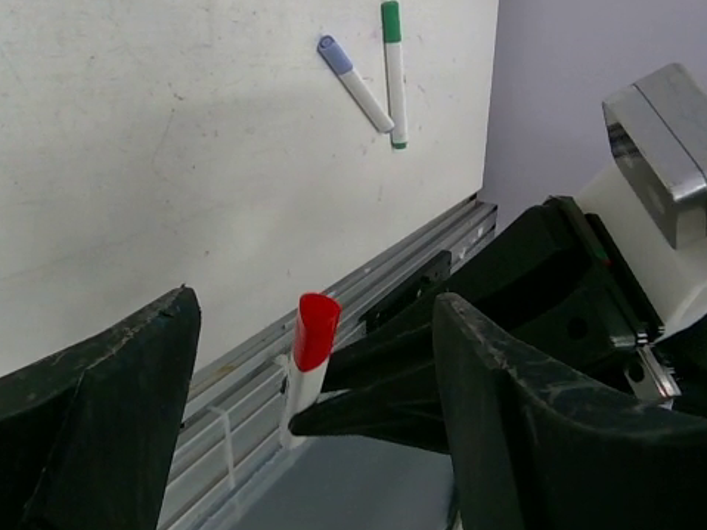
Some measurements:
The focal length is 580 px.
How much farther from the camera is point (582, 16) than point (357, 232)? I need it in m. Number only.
0.219
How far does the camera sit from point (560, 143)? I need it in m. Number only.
0.769
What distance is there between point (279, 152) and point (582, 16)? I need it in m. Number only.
0.527
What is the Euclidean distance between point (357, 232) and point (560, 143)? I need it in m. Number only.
0.415
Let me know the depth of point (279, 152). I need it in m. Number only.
0.362
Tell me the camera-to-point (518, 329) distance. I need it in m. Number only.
0.203
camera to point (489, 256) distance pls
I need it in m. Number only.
0.217
